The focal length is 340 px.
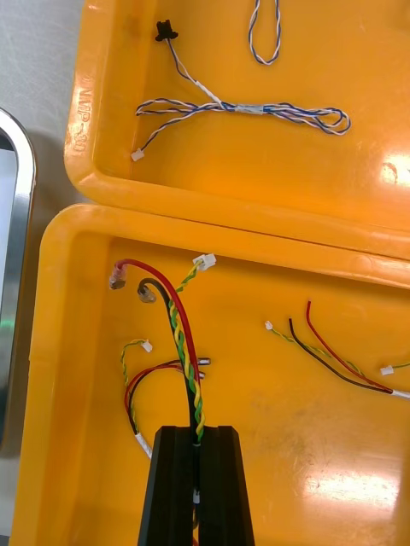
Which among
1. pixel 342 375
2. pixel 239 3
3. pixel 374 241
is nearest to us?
pixel 374 241

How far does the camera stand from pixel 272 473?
266mm

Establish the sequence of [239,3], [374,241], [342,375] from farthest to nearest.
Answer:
[342,375], [239,3], [374,241]

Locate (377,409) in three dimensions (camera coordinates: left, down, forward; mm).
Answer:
(-138, 105, 256)

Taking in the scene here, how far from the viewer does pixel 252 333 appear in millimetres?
250

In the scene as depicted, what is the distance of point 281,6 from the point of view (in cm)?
21.7

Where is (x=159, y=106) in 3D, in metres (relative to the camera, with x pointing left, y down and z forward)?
(0.026, -0.113, 0.227)

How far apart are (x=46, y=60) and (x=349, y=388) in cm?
32.2

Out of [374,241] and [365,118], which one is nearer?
[374,241]

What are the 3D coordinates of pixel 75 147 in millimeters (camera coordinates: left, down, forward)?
(62, -64, 171)

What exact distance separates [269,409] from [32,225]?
22.5 cm

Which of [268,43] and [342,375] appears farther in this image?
[342,375]

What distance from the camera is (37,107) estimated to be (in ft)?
0.77

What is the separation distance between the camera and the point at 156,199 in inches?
6.88

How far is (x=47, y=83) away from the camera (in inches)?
9.11

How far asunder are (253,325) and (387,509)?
19.0 cm

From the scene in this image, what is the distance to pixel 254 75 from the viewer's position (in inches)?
8.81

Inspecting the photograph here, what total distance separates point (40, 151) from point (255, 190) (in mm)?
155

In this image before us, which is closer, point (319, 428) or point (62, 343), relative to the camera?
point (62, 343)

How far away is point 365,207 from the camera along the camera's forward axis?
9.25 inches

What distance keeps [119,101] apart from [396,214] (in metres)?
0.20

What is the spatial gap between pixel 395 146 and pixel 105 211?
19.8 centimetres

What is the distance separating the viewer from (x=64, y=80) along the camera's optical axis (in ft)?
0.76
